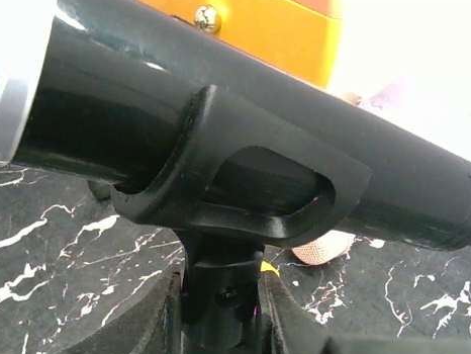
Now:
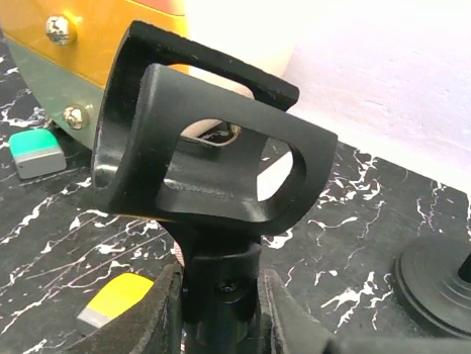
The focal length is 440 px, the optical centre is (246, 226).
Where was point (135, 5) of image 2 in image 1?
[290, 3]
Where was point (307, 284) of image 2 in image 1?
[407, 285]
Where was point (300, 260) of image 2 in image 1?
[399, 262]
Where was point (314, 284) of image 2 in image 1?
[414, 286]
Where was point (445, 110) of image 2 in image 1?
out of view
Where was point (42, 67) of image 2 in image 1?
hidden
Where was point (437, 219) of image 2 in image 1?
out of view
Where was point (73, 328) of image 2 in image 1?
hidden
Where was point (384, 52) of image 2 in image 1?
out of view
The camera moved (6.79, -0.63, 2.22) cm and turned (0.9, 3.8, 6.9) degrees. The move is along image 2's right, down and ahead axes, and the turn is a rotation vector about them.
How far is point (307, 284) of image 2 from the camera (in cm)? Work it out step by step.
In image 1: (407, 285)
Lens distortion: small
Corrected for the turn = (407, 285) rotated by (-0.9, -3.8, -6.9) degrees = (381, 273)
Shift in x = 381 − 307 = 74 px
Pixels from centre = 381 − 246 = 135 px
Depth = (focal length × move right − pixels from centre × move ahead) ÷ shift = (440 × 6.79 − 135 × 2.22) ÷ 74 = (2987.6 − 299.7) ÷ 74 = 2687.9 ÷ 74 = 36.3 cm
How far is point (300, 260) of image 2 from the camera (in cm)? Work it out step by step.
In image 1: (399, 262)
Lens distortion: small
Corrected for the turn = (399, 262) rotated by (-0.9, -3.8, -6.9) degrees = (371, 252)
Shift in x = 371 − 300 = 71 px
Pixels from centre = 371 − 246 = 125 px
Depth = (focal length × move right − pixels from centre × move ahead) ÷ shift = (440 × 6.79 − 125 × 2.22) ÷ 71 = (2987.6 − 277.5) ÷ 71 = 2710.1 ÷ 71 = 38.2 cm
